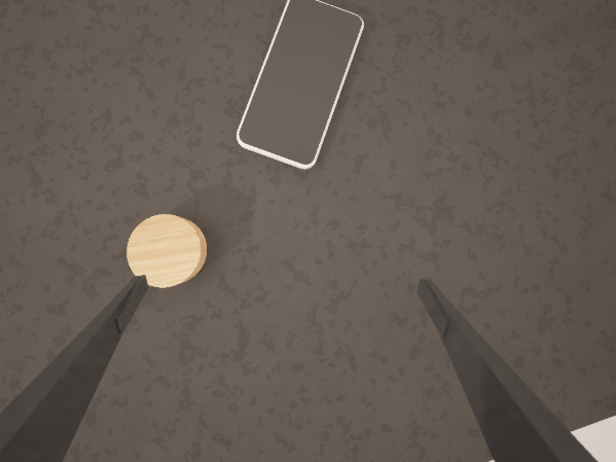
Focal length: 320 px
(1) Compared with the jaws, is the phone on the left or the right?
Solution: Right
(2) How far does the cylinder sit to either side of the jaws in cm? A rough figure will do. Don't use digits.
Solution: Left by nine centimetres
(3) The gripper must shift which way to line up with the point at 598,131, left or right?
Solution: Right
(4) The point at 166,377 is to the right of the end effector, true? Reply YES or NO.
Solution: NO
